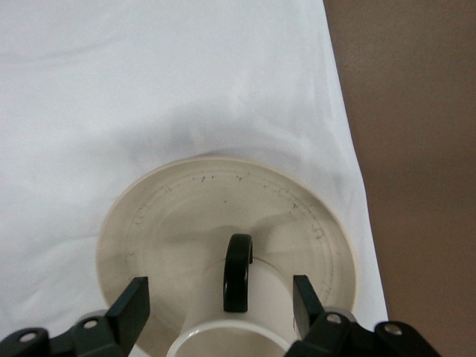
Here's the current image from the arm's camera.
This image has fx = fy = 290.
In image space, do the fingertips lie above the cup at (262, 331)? yes
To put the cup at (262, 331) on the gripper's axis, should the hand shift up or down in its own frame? down
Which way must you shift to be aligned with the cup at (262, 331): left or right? right
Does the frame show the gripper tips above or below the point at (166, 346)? above
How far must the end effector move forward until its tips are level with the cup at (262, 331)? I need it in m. approx. 0.017m
